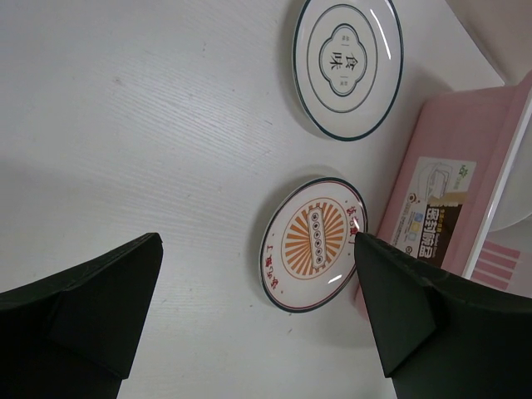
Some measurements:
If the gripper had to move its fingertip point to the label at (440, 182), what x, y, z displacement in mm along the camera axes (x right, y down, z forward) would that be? (233, -45, 277)
